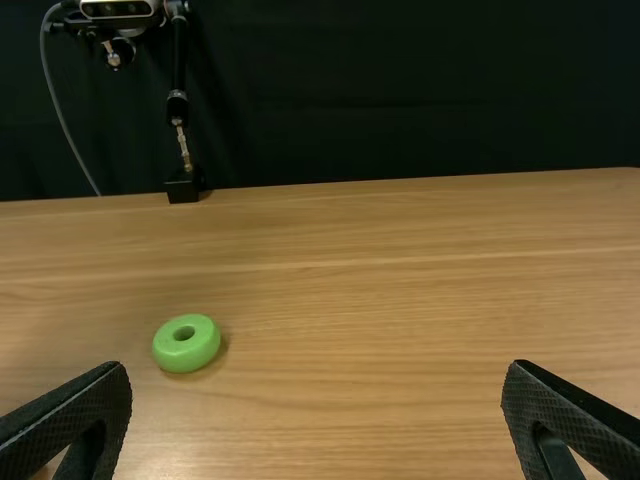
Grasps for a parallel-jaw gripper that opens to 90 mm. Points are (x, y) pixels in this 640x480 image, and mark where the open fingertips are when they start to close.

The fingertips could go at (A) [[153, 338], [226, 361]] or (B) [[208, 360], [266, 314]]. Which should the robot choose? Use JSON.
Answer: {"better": "A", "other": "finger_hits_object"}

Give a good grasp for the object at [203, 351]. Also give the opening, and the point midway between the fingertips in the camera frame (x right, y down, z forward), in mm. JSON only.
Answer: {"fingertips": [[142, 366], [232, 332]], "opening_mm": 74, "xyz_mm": [-102, 88, 319]}

